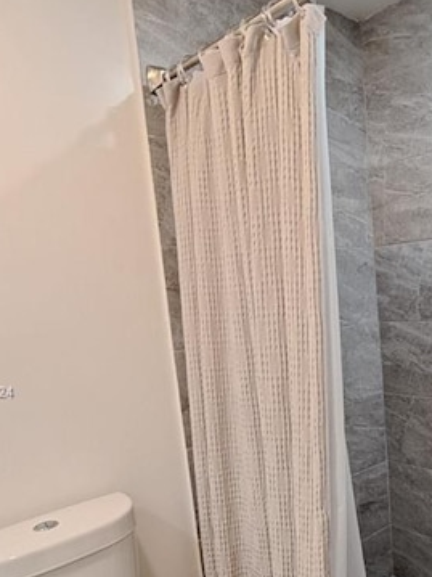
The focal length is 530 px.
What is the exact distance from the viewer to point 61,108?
1525mm

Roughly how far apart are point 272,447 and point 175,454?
0.44m

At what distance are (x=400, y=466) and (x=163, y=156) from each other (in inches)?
56.2

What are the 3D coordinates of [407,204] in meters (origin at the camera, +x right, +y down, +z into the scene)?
(0.72, -0.30, 1.95)

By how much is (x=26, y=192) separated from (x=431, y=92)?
1.33 meters

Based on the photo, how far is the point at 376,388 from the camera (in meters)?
2.02

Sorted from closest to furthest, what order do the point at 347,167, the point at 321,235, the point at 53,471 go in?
the point at 321,235 < the point at 53,471 < the point at 347,167

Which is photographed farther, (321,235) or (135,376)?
(135,376)

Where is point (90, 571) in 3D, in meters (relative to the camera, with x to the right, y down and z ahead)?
(-0.29, 0.68, 1.22)

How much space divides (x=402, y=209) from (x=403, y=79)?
437 millimetres

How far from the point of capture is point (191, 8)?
1704 mm

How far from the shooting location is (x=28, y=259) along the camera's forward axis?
1440 mm

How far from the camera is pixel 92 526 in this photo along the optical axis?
4.08 feet

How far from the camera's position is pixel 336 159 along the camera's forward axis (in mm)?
1986

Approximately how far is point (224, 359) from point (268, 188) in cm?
46

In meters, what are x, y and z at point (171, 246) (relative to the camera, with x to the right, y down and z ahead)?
(-0.11, -0.10, 1.58)

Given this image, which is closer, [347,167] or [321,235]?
[321,235]

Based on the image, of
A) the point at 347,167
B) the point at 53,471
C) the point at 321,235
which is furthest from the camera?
the point at 347,167

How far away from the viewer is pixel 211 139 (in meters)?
1.39

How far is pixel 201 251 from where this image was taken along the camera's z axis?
1.44 meters

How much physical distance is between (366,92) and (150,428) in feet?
4.83

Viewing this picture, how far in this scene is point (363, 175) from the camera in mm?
2079
